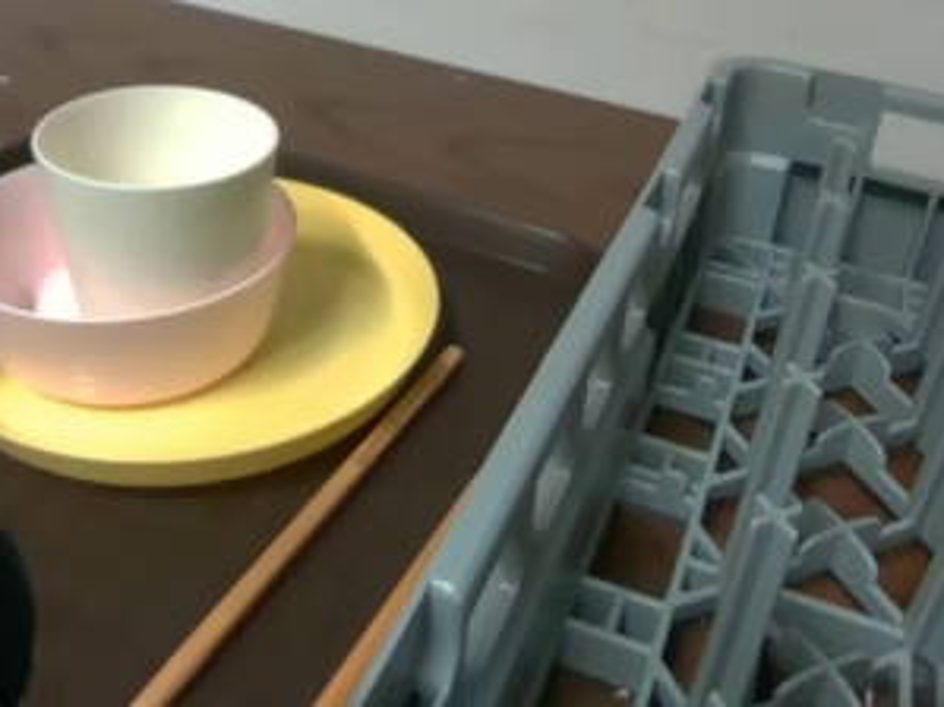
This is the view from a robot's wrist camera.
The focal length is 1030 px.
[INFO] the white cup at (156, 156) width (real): 6.9 centimeters
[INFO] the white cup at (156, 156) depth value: 35.5 centimeters
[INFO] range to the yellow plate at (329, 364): 37.6 centimeters
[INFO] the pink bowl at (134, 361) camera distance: 32.9 centimeters
